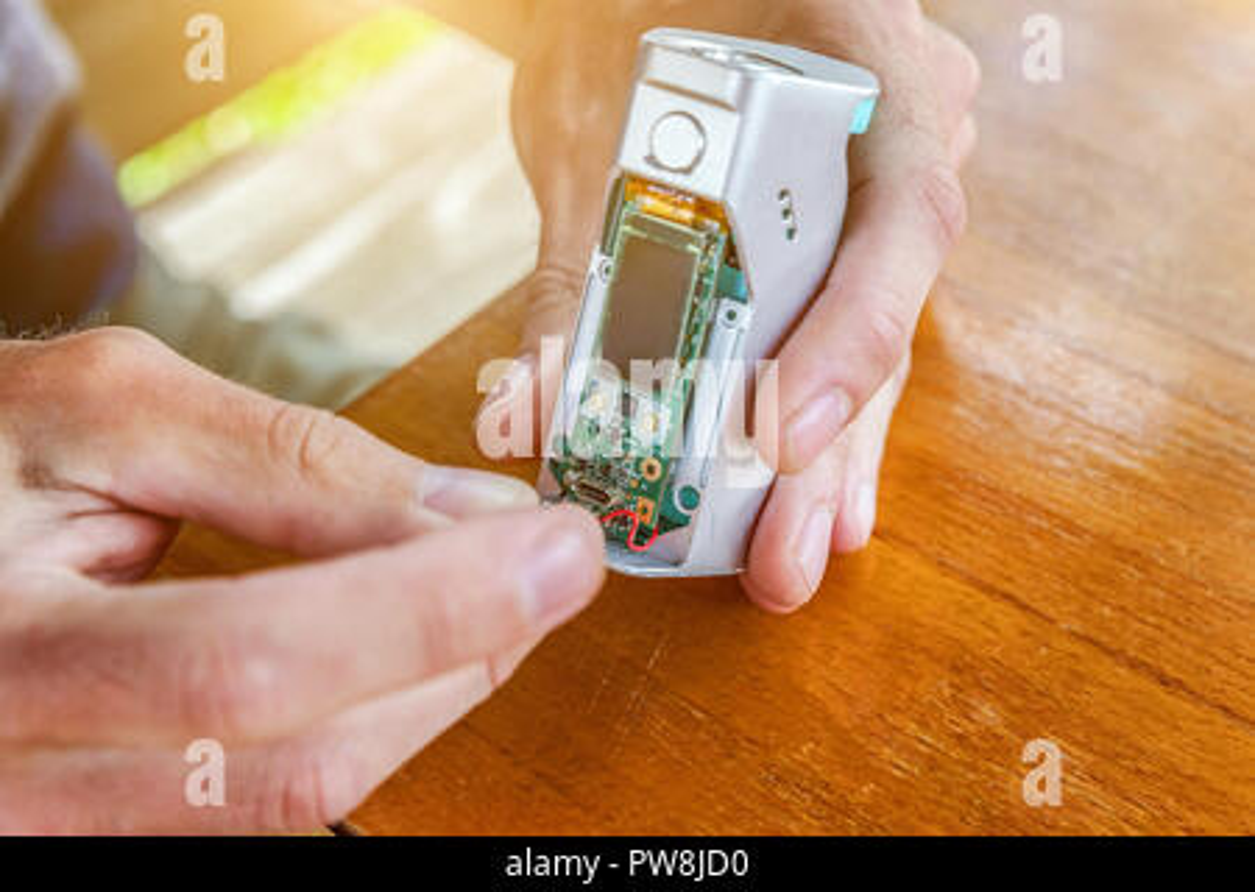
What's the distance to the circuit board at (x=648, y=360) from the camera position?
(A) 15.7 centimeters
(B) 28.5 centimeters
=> (B)
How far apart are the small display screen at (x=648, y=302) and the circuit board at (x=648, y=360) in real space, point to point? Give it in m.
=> 0.009 meters
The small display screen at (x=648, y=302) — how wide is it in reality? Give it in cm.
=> 1.1 centimeters
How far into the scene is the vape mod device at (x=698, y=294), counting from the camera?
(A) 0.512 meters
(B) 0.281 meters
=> (B)
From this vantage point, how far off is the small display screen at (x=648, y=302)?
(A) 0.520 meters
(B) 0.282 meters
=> (B)
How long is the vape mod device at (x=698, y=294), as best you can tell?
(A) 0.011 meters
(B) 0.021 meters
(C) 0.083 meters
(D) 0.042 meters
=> (C)
